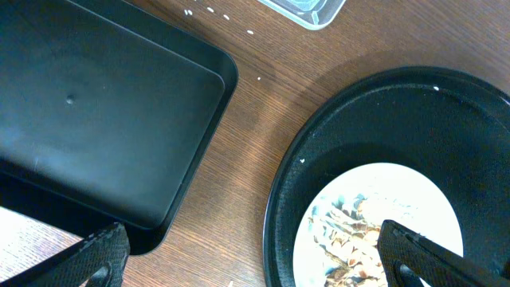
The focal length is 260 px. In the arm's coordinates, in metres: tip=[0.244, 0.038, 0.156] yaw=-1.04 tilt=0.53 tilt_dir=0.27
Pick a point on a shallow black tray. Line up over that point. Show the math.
Shallow black tray: at (392, 120)
Going straight down, the gripper lands at: (229, 187)
Offset right in the image ≈ 0.180 m
Offset up in the image ≈ 0.072 m
Image right, in the arm's axes = (cos(yaw), sin(yaw)) = (cos(-1.04), sin(-1.04)) = (0.506, -0.862)
Image up, in the arm's axes = (-sin(yaw), cos(yaw)) = (0.862, 0.506)
Move = offset right × image right + offset up × image up = 0.180 × (0.506, -0.862) + 0.072 × (0.862, 0.506) = (0.153, -0.119) m
Goal = tip + move = (0.244, 0.038) + (0.153, -0.119) = (0.397, -0.081) m
Length of the move = √(0.153² + (-0.119)²) = 0.194 m
Lined up already (within 0.02 m)? 0.194 ≥ 0.02, so no
